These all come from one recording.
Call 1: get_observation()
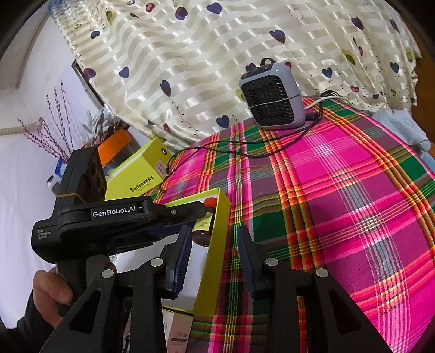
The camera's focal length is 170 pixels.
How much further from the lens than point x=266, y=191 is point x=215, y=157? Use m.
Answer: 0.164
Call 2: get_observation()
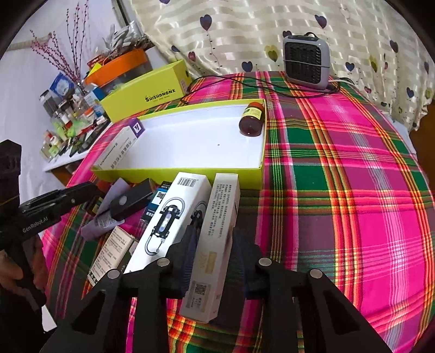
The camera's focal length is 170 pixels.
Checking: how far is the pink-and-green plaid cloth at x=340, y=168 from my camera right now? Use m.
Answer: 0.161
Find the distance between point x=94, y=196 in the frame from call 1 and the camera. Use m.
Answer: 0.145
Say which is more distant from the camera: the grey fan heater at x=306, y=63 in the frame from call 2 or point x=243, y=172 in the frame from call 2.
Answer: grey fan heater at x=306, y=63 in the frame from call 2
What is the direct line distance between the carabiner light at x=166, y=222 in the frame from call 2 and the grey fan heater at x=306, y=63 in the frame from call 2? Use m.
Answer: 0.416
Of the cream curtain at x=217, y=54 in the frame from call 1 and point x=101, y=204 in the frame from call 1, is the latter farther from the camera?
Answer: no
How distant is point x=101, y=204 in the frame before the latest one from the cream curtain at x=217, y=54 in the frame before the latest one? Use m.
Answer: 0.588
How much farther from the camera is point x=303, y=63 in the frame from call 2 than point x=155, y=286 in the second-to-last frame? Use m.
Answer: 0.204
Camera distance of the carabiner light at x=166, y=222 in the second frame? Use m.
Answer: 0.126
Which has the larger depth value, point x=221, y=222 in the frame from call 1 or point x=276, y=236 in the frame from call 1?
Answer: point x=221, y=222 in the frame from call 1
